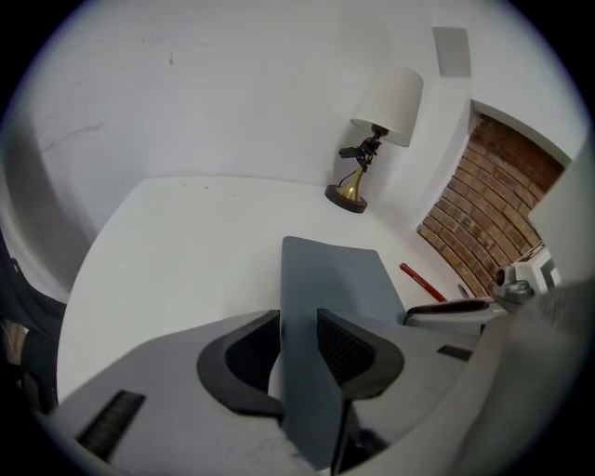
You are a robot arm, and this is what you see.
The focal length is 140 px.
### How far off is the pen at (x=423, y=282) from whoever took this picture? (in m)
Approx. 0.207 m

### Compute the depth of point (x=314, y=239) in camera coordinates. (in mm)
Approx. 221 mm

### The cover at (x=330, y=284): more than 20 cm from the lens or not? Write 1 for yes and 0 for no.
0

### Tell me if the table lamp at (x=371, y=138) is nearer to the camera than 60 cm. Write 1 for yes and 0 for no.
1

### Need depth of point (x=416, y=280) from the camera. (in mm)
Approx. 216 mm

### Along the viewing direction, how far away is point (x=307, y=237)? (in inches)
Approx. 8.6 in

